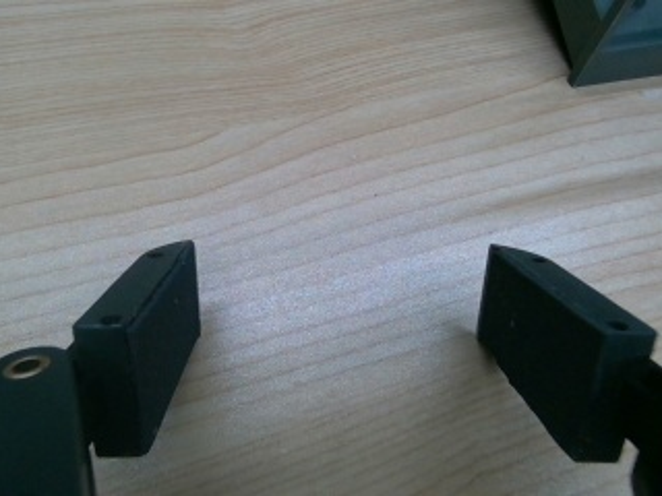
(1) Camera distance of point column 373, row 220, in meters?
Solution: Approximately 0.129 m.
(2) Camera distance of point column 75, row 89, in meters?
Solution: Approximately 0.145 m.
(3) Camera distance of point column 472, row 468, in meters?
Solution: Approximately 0.101 m.
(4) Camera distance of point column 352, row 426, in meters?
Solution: Approximately 0.103 m.
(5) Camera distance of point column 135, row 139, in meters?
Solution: Approximately 0.137 m.
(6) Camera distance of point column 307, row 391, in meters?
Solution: Approximately 0.106 m.
